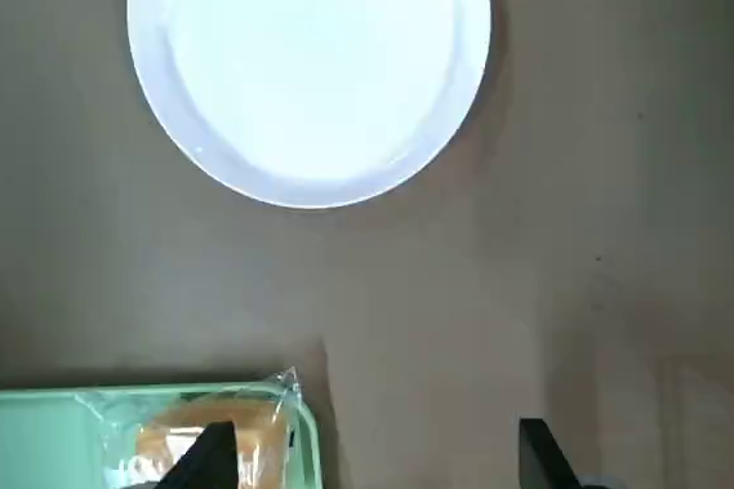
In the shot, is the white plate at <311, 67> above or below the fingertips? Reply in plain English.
In the shot, the white plate at <311, 67> is above the fingertips.
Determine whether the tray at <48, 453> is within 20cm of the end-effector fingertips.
No
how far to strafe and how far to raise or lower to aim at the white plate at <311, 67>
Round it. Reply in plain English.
Move the gripper 5cm left and 14cm up.
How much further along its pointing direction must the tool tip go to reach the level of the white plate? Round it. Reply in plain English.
The white plate is 13cm ahead.
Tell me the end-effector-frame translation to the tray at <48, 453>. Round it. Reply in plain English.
It's 22cm left, 9cm down and 15cm forward in the gripper's frame.
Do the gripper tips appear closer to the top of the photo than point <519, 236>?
No.
